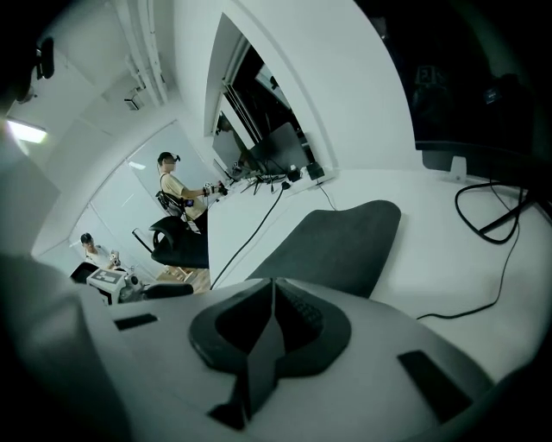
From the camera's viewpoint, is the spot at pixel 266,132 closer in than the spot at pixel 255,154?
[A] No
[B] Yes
A
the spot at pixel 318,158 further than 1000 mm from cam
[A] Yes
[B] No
B
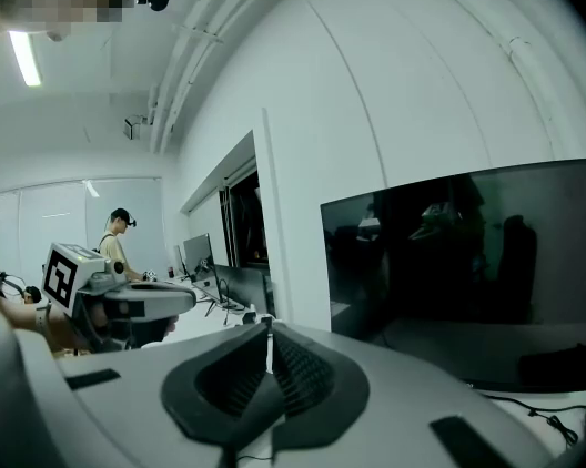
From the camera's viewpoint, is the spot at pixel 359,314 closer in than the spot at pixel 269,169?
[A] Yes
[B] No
A
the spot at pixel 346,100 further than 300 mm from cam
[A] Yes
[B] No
A
